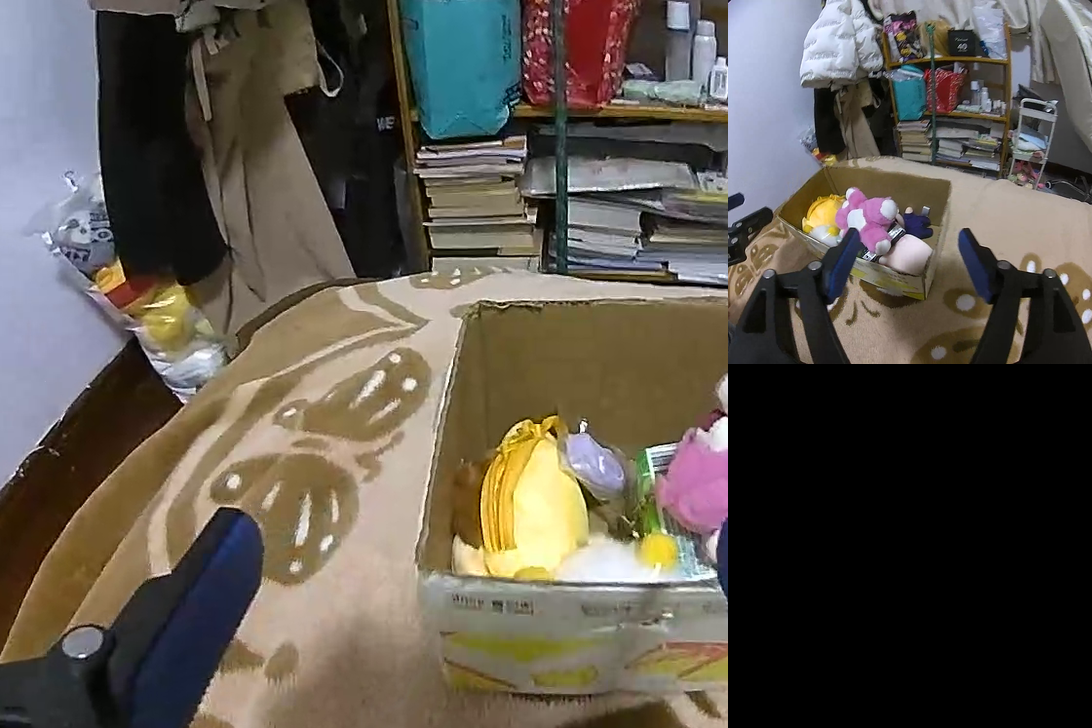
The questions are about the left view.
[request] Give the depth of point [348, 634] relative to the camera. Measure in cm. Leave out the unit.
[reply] 28
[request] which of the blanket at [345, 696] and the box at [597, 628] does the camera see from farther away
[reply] blanket
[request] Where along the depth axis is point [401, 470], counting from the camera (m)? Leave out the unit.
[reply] 0.36
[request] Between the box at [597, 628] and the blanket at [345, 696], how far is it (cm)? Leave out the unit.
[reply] 14
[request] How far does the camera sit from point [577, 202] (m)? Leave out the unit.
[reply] 0.99
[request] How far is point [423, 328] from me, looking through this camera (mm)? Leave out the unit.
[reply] 480
